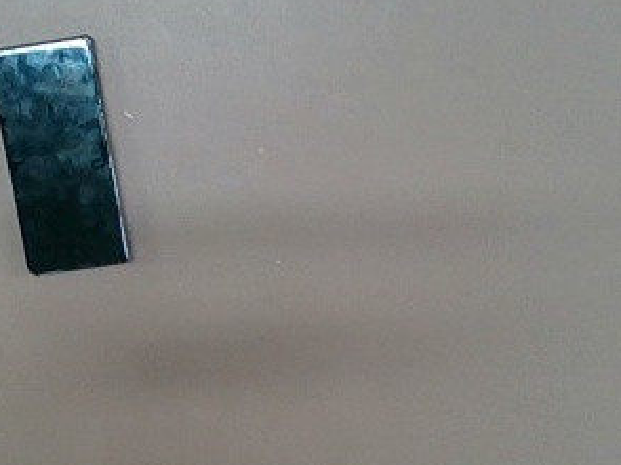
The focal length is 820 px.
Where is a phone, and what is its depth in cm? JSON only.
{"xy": [47, 83], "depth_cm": 55.3}
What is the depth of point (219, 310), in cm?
59.5
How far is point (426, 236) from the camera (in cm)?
58.4
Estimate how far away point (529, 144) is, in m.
0.569
